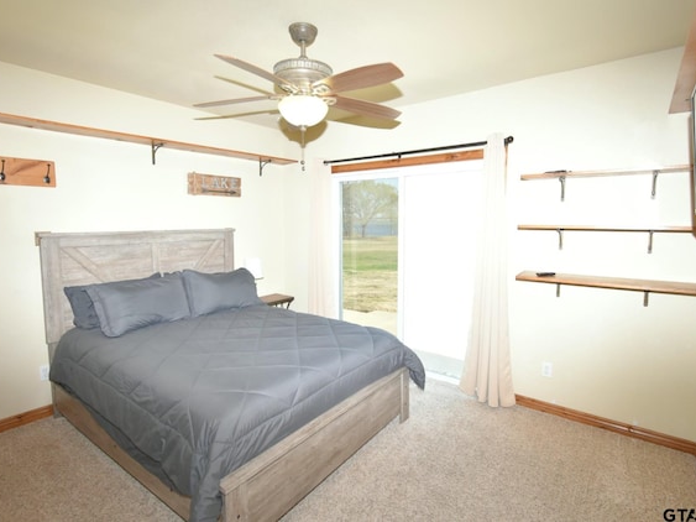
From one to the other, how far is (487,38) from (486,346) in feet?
7.27

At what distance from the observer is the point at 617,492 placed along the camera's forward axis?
2162 mm

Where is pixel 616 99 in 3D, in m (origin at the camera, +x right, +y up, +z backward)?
(1.82, 1.10, -2.66)

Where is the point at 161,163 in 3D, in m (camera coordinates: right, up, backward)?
(-1.70, 0.88, -3.45)

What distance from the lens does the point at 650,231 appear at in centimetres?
254

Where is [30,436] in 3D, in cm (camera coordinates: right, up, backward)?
(-221, -122, -261)

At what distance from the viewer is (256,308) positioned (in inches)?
136

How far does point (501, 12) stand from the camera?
202 centimetres

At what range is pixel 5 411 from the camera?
8.83 feet

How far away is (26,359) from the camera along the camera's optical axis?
9.09 ft

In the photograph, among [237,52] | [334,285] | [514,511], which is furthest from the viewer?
[334,285]

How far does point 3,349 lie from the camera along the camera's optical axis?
2.66 meters

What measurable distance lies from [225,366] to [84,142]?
223 centimetres

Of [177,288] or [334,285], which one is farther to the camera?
[334,285]

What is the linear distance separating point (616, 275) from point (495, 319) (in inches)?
34.5

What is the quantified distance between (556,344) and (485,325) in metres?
0.53

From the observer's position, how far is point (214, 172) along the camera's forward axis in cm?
387

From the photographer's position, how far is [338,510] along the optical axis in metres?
2.01

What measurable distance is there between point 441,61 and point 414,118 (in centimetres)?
96

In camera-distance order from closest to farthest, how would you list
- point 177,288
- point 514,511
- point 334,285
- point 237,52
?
1. point 514,511
2. point 237,52
3. point 177,288
4. point 334,285

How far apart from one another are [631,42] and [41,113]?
13.0ft

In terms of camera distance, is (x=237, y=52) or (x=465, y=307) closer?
(x=237, y=52)

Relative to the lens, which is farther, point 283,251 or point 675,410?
point 283,251
